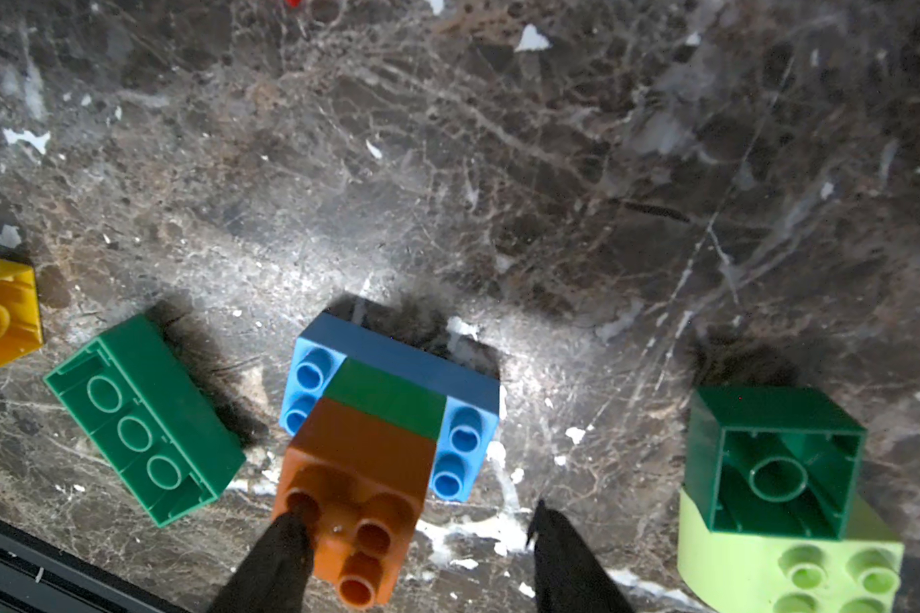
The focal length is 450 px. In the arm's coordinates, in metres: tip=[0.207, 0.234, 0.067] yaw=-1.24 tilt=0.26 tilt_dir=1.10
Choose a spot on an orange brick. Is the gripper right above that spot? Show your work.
Orange brick: at (356, 470)
Spot straight below the gripper: (417, 528)
Error right in the picture ≈ -0.014 m
Error up in the picture ≈ 0.009 m
Picture right, in the arm's axes = (cos(yaw), sin(yaw)) = (cos(-1.24), sin(-1.24)) = (0.325, -0.946)
Picture up, in the arm's axes = (-sin(yaw), cos(yaw)) = (0.946, 0.325)
Move = error right × picture right + error up × picture up = -0.014 × (0.325, -0.946) + 0.009 × (0.946, 0.325) = (0.004, 0.016) m
New position = tip + move = (0.207, 0.234) + (0.004, 0.016) = (0.211, 0.250) m
Length of the move = √(0.004² + 0.016²) = 0.016 m
Lined up (within 0.02 m)? 0.016 < 0.02, so yes
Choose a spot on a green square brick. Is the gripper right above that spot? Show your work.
Green square brick: at (774, 464)
Spot straight below the gripper: (417, 528)
Error right in the picture ≈ 0.090 m
Error up in the picture ≈ -0.006 m, after correcting for the viewing angle (in raw pixels, the point is above the landing spot)
Picture right, in the arm's axes = (cos(yaw), sin(yaw)) = (cos(-1.24), sin(-1.24)) = (0.325, -0.946)
Picture up, in the arm's axes = (-sin(yaw), cos(yaw)) = (0.946, 0.325)
Move = error right × picture right + error up × picture up = 0.090 × (0.325, -0.946) + (-0.006) × (0.946, 0.325) = (0.024, -0.087) m
New position = tip + move = (0.207, 0.234) + (0.024, -0.087) = (0.231, 0.147) m
Length of the move = √(0.024² + (-0.087)²) = 0.090 m
Lined up (within 0.02 m)? 0.090 ≥ 0.02, so no
